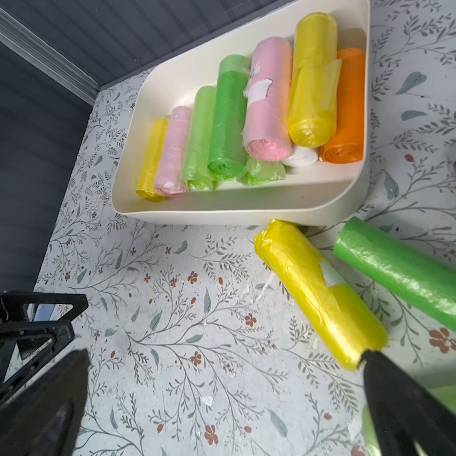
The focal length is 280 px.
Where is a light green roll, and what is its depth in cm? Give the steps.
Position in the image: (197, 176)
Edges: (198, 190), (199, 89)
Size in the image = sqrt((199 - 198)^2 + (190 - 89)^2) = 101 px
Real size: about 15.2 cm
Distance from the camera = focal length * real size / size in the image = 280 * 15.2 / 101 = 42.1 cm
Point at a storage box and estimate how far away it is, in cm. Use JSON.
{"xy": [321, 187], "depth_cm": 32.8}
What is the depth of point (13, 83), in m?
0.662
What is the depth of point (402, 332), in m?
0.248
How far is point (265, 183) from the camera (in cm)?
36.7
